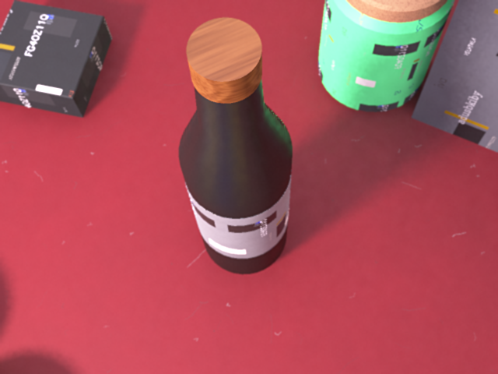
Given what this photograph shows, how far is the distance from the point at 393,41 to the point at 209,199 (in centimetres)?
16.8

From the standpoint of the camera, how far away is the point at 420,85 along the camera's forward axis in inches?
20.02

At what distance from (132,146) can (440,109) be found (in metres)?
0.228

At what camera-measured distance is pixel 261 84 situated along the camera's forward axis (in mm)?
286

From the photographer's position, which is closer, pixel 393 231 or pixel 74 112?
pixel 393 231

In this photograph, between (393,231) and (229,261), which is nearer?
(229,261)

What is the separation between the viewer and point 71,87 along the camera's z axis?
49.4cm

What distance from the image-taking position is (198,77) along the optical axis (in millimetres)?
265

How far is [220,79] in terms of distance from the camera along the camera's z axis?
26.0 cm

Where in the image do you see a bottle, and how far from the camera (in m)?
(235, 150), 0.312 m

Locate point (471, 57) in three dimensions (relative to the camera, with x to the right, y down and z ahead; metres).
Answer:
(0.139, -0.081, 0.418)

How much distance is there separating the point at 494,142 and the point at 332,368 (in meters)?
0.201

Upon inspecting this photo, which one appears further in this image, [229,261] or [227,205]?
[229,261]

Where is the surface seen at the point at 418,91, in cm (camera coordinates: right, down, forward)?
(13.1, -7.4, 51.9)

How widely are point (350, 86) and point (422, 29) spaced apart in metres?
0.080

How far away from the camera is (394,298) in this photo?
459 millimetres

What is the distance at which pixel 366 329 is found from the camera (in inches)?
17.75

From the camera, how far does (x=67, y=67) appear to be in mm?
500
